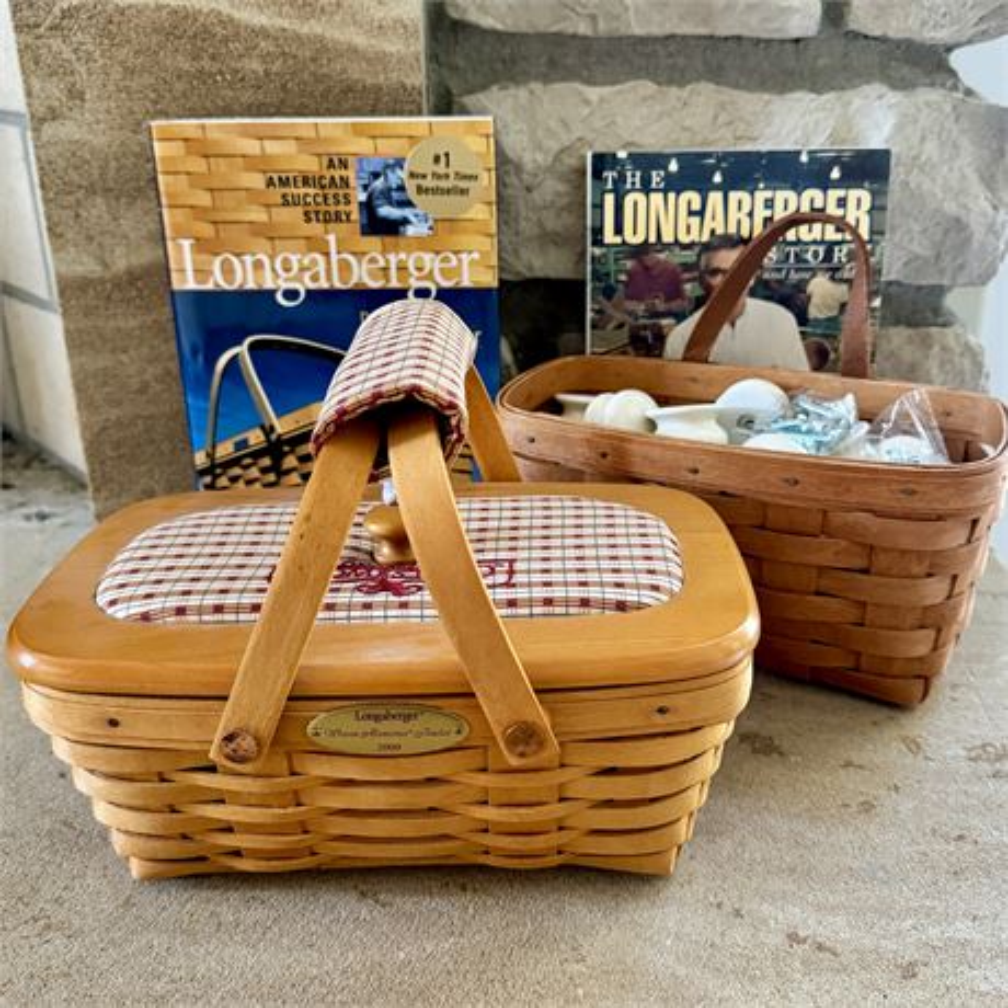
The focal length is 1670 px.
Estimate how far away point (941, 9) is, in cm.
80.9
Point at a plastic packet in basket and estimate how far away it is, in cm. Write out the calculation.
Location: (908, 432)
Edges: (879, 415), (947, 456)
Span in pixels = √((947 − 879)² + (456 − 415)²) = 79 px
True span ≈ 3.5 cm
Depth = focal length × true span ÷ span in pixels = 1670 × 3.5 ÷ 79 = 74.0 cm
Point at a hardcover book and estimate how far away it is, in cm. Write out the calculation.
Location: (310, 266)
Edges: (187, 415), (441, 121)
Span in pixels = √((441 − 187)² + (415 − 121)²) = 389 px
True span ≈ 18.9 cm
Depth = focal length × true span ÷ span in pixels = 1670 × 18.9 ÷ 389 = 81.1 cm
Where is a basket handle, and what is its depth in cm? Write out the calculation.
Location: (426, 527)
Edges: (255, 772), (421, 312)
Span in pixels = √((421 − 255)² + (772 − 312)²) = 489 px
True span ≈ 16.3 cm
Depth = focal length × true span ÷ span in pixels = 1670 × 16.3 ÷ 489 = 55.7 cm
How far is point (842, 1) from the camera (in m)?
0.814
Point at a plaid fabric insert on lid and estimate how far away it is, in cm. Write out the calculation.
Location: (369, 590)
Edges: (101, 581), (676, 555)
Span in pixels = √((676 − 101)² + (581 − 555)²) = 576 px
True span ≈ 21.4 cm
Depth = focal length × true span ÷ span in pixels = 1670 × 21.4 ÷ 576 = 62.0 cm
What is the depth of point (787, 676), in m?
0.736
